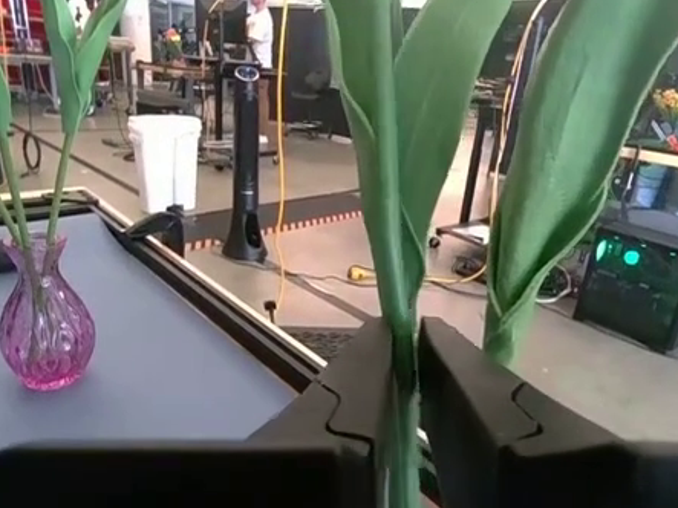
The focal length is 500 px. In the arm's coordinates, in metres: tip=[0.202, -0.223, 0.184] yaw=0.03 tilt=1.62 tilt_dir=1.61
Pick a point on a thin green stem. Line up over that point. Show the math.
Thin green stem: pixel (395, 277)
Where the gripper would land: (407, 340)
Offset right in the picture ≈ -0.005 m
Offset up in the picture ≈ -0.001 m
Picture right, in the arm's axes = (cos(yaw), sin(yaw)) = (cos(0.03), sin(0.03)) = (1.000, 0.030)
Picture up, in the arm's axes = (-sin(yaw), cos(yaw)) = (-0.030, 1.000)
Move = offset right * picture right + offset up * picture up = -0.005 * (1.000, 0.030) + (-0.001) * (-0.030, 1.000) = (-0.005, -0.001) m
Goal = tip + move = (0.202, -0.223) + (-0.005, -0.001) = (0.197, -0.224) m
Distance to move = sqrt((-0.005)^2 + (-0.001)^2) = 0.005 m
Already lined up (within 0.02 m)? 0.005 < 0.02, so yes
